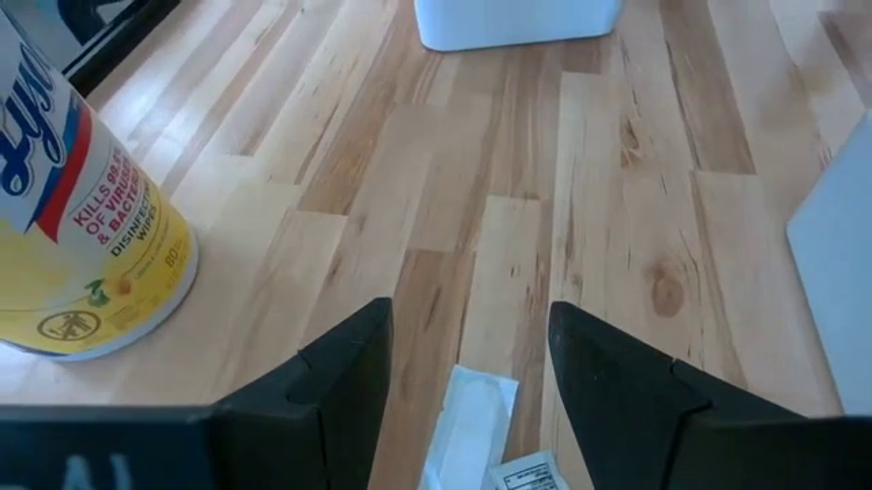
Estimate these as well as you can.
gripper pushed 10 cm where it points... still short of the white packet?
no
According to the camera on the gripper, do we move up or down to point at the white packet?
down
